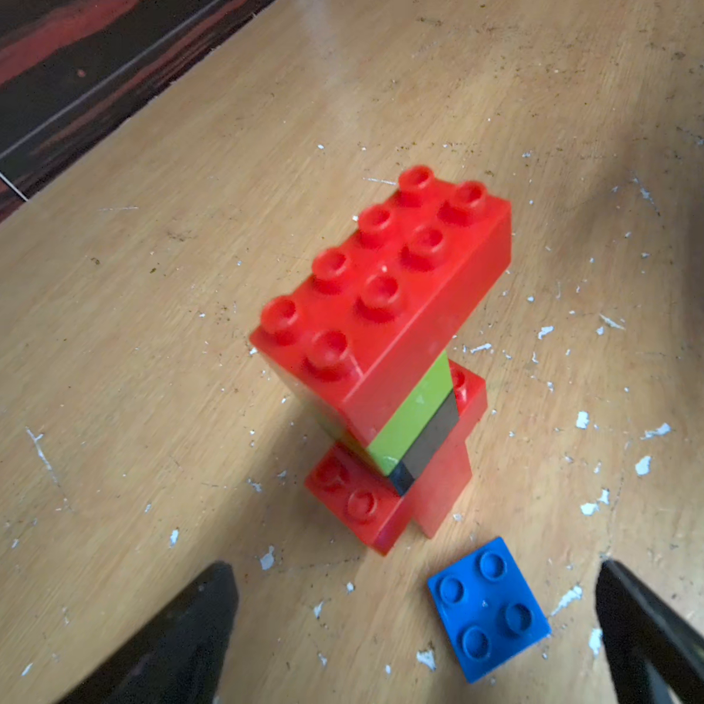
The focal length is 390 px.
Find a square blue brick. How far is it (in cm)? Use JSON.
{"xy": [487, 609], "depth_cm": 13.4}
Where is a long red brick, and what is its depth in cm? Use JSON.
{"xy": [377, 261], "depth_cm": 9.0}
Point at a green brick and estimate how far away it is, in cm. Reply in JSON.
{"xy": [413, 415], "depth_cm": 10.0}
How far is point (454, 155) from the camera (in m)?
0.308
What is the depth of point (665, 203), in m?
0.243
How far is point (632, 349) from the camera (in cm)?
19.6
